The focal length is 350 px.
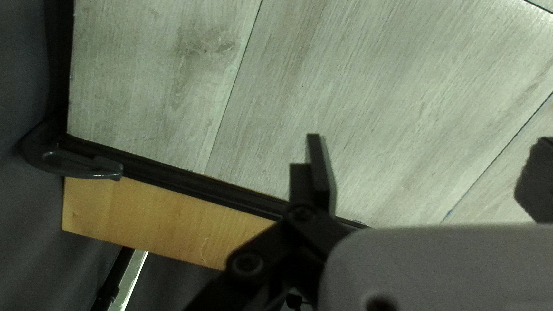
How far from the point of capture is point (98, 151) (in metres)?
0.39

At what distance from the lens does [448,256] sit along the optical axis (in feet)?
0.24

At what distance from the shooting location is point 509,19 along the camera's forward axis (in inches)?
12.41

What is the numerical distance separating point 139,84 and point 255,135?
130 millimetres

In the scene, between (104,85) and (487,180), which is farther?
(487,180)

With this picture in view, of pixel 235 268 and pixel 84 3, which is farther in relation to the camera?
pixel 84 3

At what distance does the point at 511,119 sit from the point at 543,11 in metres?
0.11

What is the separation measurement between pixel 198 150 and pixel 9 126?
18.1 cm

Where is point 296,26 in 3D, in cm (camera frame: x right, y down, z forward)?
(1.9, -12.0, 32.2)

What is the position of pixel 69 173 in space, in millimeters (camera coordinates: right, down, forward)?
(-219, 19, 372)

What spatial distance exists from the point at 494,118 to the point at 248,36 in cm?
27.4

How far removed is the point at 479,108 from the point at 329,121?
0.518 feet

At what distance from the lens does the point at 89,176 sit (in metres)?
0.38

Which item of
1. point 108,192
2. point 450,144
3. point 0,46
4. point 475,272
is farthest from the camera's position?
point 108,192

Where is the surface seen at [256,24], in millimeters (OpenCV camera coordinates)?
(-19, -122, 322)

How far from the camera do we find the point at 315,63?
341 millimetres

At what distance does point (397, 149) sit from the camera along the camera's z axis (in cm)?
39.3

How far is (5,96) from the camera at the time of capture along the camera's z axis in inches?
12.72

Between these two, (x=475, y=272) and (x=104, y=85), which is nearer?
(x=475, y=272)

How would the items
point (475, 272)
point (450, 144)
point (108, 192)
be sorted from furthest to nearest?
1. point (108, 192)
2. point (450, 144)
3. point (475, 272)

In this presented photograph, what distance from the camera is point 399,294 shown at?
0.224 feet

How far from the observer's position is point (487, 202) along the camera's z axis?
0.43 meters

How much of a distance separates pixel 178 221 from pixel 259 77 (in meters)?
0.23
